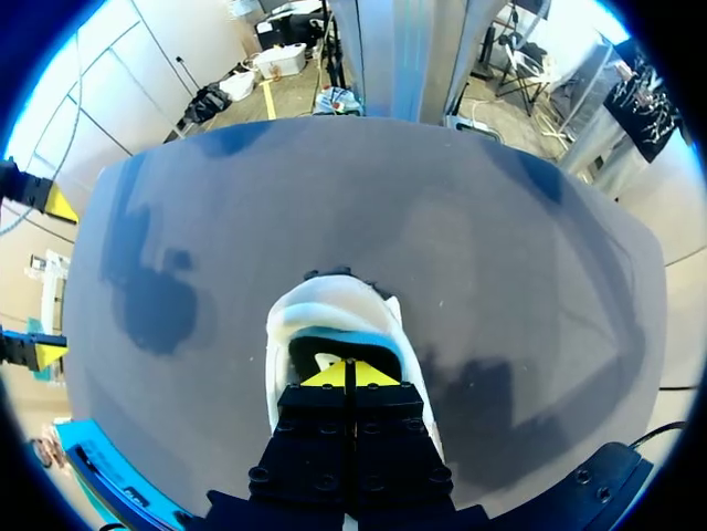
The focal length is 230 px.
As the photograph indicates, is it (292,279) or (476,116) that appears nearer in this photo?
(292,279)

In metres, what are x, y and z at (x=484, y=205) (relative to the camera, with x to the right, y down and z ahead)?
(0.144, -0.071, 0.218)

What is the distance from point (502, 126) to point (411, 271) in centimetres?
172.8

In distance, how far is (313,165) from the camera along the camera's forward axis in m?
0.25

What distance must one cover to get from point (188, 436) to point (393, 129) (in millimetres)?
462

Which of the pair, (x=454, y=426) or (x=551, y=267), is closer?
(x=454, y=426)

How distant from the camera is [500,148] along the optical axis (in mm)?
236

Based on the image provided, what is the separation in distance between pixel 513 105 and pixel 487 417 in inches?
88.23

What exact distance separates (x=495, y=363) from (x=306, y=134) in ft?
1.11

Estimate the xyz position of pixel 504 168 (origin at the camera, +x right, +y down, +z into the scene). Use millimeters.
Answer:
(192, -129, 228)

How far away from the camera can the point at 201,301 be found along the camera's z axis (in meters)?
0.22

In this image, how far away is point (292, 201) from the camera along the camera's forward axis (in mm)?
236

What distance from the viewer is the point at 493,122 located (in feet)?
3.86

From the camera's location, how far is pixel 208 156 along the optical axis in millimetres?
272

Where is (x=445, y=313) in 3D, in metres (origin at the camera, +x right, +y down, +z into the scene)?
(0.085, 0.038, 0.196)

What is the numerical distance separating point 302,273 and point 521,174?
0.973ft

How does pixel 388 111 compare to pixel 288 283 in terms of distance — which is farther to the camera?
pixel 388 111

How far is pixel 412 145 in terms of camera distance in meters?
0.24

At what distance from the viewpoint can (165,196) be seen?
265 millimetres

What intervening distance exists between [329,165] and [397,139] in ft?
0.29

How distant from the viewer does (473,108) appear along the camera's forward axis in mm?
1218

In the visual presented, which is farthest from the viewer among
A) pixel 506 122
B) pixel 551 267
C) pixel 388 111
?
pixel 506 122

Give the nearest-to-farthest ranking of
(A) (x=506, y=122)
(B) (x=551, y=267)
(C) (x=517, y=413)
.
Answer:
(C) (x=517, y=413), (B) (x=551, y=267), (A) (x=506, y=122)
